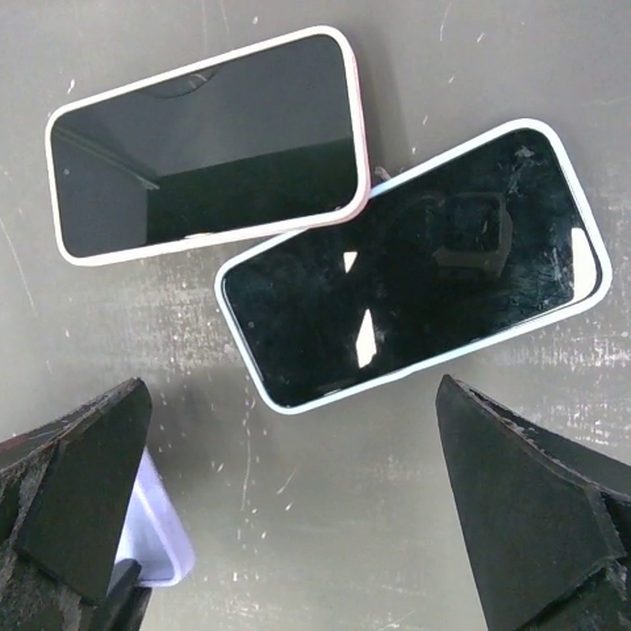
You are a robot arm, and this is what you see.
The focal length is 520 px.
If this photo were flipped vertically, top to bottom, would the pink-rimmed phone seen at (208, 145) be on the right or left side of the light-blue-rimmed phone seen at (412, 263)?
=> left
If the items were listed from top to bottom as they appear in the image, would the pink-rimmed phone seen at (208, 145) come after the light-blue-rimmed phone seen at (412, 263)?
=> no
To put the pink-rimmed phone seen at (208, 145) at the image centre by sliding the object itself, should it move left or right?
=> right
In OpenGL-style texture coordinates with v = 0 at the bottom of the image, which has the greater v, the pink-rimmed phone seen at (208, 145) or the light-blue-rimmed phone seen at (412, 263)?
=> the pink-rimmed phone
